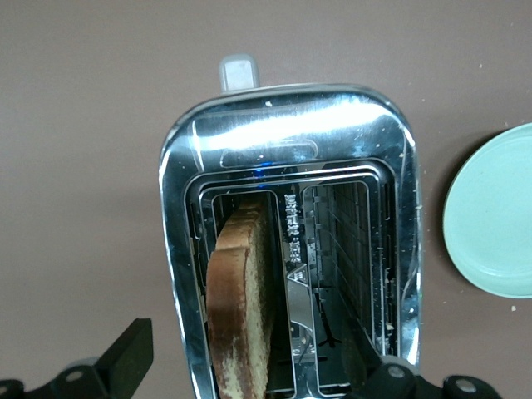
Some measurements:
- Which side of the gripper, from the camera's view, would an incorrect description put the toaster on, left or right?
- Left
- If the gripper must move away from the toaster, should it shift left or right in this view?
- Left
